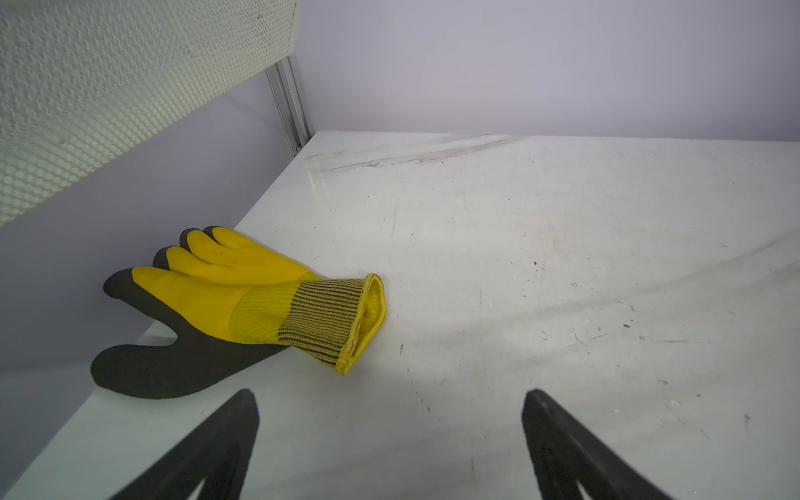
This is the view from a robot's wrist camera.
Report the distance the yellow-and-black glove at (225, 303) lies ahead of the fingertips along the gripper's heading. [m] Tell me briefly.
The axial distance from the jaws to the yellow-and-black glove at (225, 303) is 0.101 m.

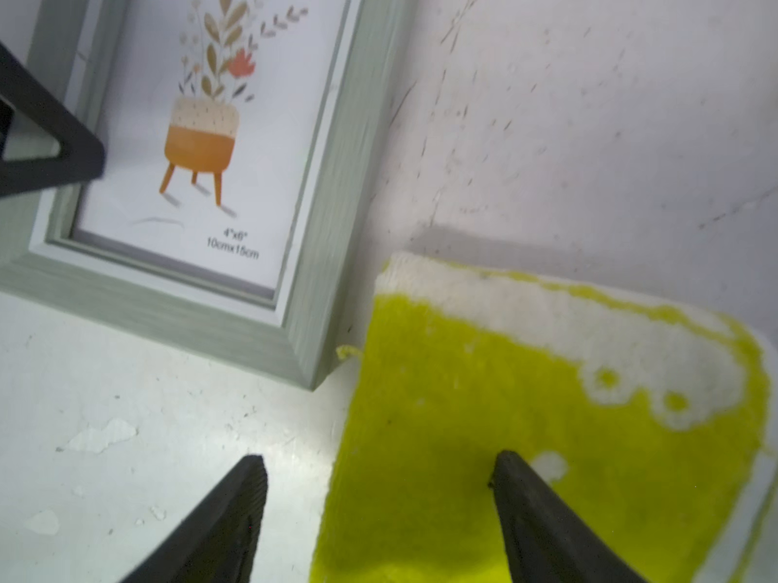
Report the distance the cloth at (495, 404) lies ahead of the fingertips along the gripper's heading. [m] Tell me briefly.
The axial distance from the jaws to the cloth at (495, 404) is 0.011 m.

